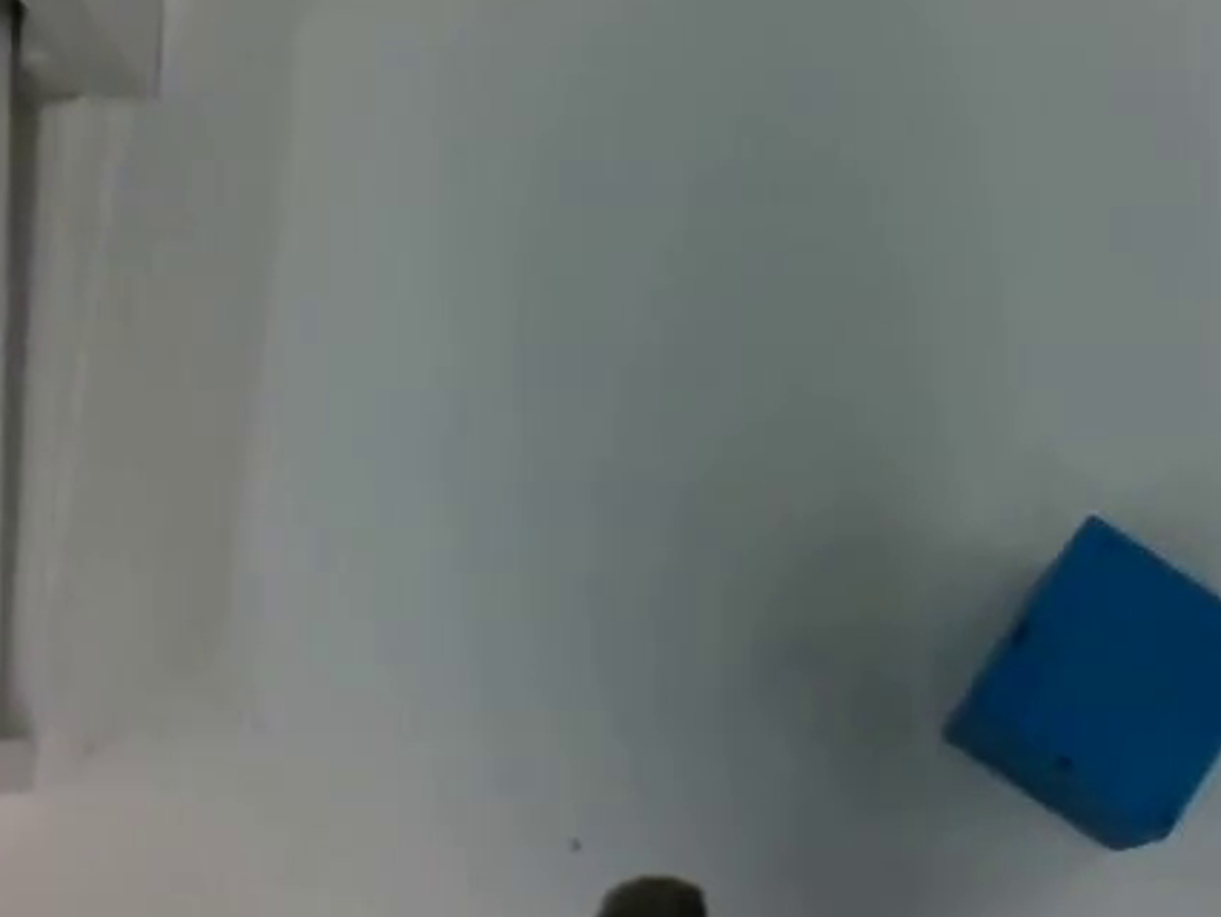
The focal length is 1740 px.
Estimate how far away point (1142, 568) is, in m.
0.36
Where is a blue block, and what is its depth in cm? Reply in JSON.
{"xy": [1110, 680], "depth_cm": 35.5}
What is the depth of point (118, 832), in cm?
39.2
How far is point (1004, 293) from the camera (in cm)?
43.1
